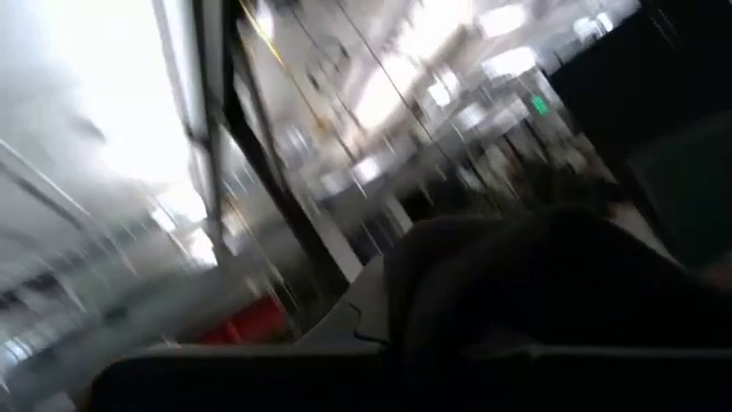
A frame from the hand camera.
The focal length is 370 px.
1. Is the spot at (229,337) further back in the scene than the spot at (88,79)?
Yes.
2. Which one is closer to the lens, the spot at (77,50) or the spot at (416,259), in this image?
The spot at (416,259).
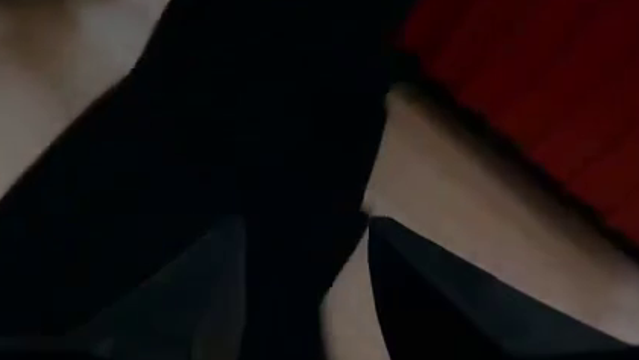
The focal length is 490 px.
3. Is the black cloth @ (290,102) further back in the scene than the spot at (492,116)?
No.
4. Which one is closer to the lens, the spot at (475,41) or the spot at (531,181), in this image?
The spot at (475,41).
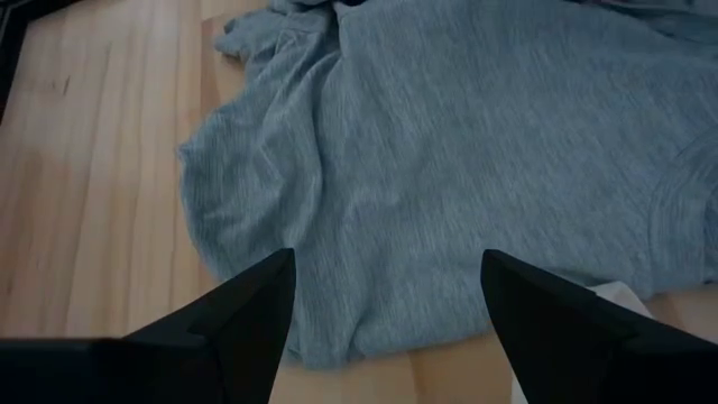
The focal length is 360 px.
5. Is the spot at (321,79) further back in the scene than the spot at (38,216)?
No.
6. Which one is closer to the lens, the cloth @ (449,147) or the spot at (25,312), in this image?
The cloth @ (449,147).
